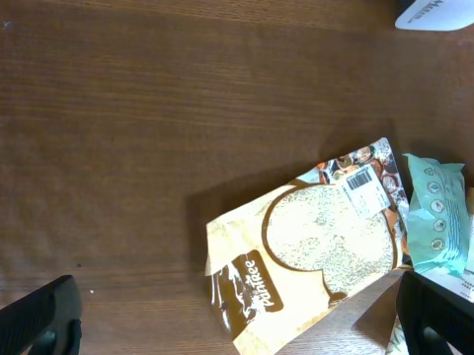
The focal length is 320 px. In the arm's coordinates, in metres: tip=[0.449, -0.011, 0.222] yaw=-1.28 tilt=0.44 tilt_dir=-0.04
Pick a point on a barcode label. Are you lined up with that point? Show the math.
Barcode label: at (361, 177)
Where the gripper would land: (204, 202)
Gap right in the picture ≈ 0.161 m
Gap up in the picture ≈ 0.027 m
Picture right, in the arm's axes = (cos(yaw), sin(yaw)) = (cos(-1.28), sin(-1.28)) = (0.287, -0.958)
Picture up, in the arm's axes = (-sin(yaw), cos(yaw)) = (0.958, 0.287)
Move = gap right · picture right + gap up · picture up = 0.161 · (0.287, -0.958) + 0.027 · (0.958, 0.287) = (0.072, -0.146) m
New position = tip + move = (0.449, -0.011) + (0.072, -0.146) = (0.521, -0.157) m
Length of the move = √(0.072² + (-0.146)²) = 0.163 m
Lined up (within 0.02 m)? 0.163 ≥ 0.02, so no
